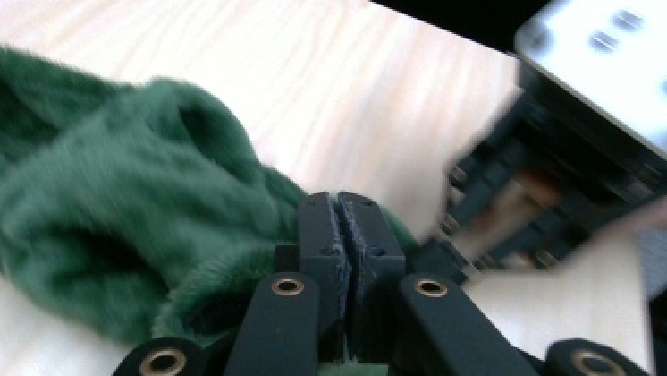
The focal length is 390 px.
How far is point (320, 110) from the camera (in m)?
0.275
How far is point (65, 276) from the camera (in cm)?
15.5
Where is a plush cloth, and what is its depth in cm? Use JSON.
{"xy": [126, 210], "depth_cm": 15.4}
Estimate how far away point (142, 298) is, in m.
0.162
